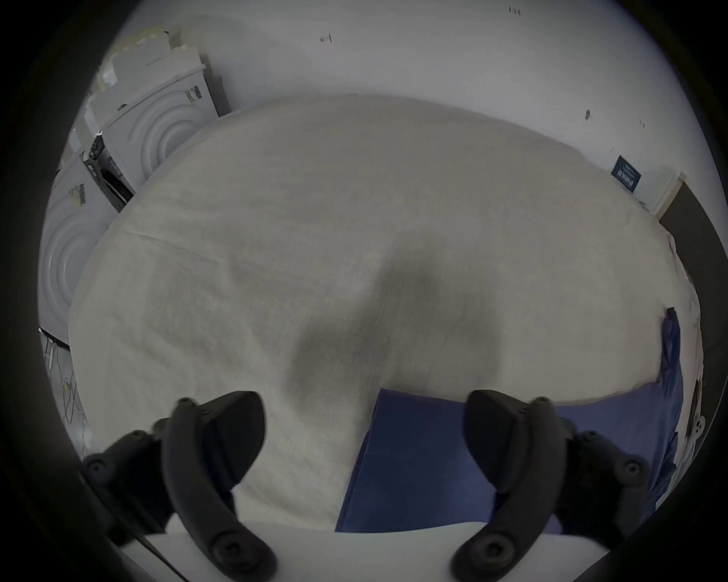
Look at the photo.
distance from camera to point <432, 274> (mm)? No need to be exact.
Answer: 170 millimeters
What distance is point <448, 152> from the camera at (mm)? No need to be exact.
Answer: 270 millimeters
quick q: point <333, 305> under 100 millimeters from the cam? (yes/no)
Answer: No
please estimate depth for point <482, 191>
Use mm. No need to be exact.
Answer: 222 millimeters
